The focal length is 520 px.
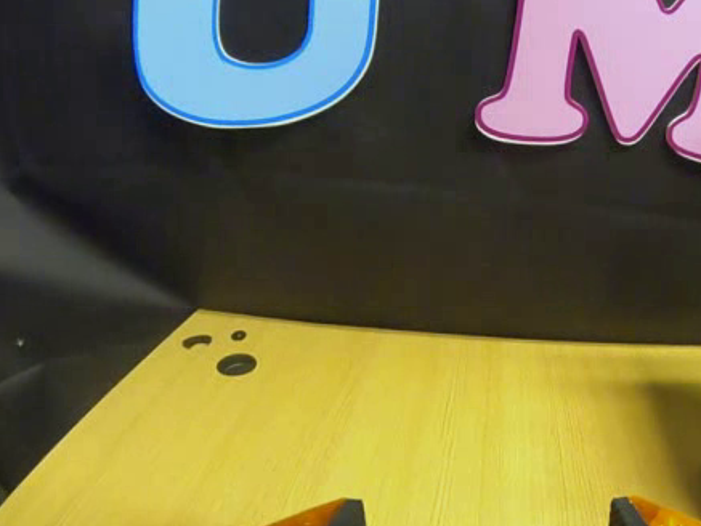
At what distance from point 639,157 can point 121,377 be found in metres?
0.69

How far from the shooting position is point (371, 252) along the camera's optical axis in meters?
0.62

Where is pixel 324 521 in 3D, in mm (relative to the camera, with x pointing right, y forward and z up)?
(-12, 133, -84)

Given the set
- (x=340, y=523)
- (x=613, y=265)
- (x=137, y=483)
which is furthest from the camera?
(x=613, y=265)

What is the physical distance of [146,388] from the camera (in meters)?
0.59

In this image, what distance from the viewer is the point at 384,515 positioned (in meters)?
0.40

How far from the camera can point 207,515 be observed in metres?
0.40

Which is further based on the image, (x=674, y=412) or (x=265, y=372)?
(x=265, y=372)

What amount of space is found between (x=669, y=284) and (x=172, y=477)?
0.61 m

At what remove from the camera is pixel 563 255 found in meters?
0.55

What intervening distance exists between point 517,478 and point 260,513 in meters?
0.24

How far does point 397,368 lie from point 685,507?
37.8 cm

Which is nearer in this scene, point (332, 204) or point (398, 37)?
point (398, 37)

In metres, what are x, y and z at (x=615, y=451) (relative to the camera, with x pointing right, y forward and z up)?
(0.259, 0.437, -0.221)

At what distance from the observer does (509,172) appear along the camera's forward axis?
51.5 cm

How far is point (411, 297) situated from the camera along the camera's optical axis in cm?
64.0

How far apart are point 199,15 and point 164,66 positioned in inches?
2.97

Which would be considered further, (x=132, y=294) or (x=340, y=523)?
(x=132, y=294)

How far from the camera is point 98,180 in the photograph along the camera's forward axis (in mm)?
625

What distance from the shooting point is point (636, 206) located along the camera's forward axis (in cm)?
49.5

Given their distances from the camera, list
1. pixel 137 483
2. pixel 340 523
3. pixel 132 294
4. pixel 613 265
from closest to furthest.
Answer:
pixel 340 523 → pixel 137 483 → pixel 613 265 → pixel 132 294

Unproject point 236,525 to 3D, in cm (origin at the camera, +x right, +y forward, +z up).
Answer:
(-11.4, 38.9, -25.2)

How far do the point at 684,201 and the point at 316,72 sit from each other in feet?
1.41
